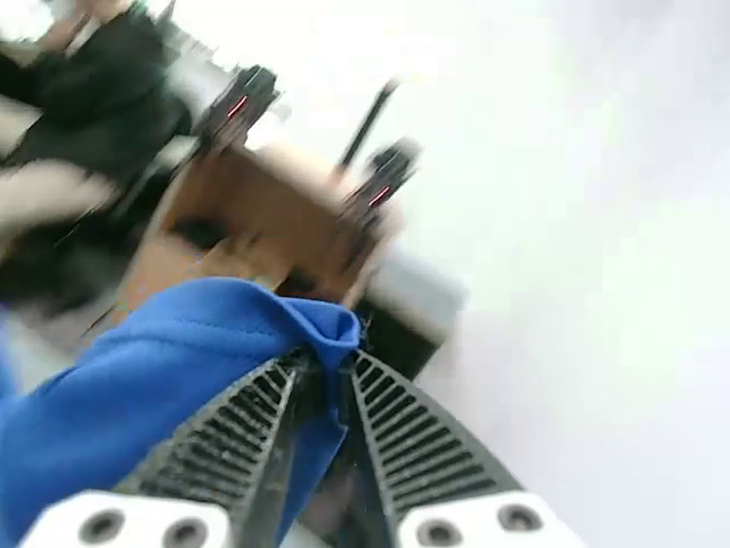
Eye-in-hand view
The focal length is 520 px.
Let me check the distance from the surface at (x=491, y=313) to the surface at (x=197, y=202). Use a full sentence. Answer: The distance of the surface at (x=491, y=313) from the surface at (x=197, y=202) is about 0.88 m.
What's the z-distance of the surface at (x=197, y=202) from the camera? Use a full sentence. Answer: The surface at (x=197, y=202) has a depth from the camera of 1.12 m.
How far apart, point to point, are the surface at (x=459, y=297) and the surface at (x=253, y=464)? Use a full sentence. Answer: The actual distance between the surface at (x=459, y=297) and the surface at (x=253, y=464) is close to 1.49 m.
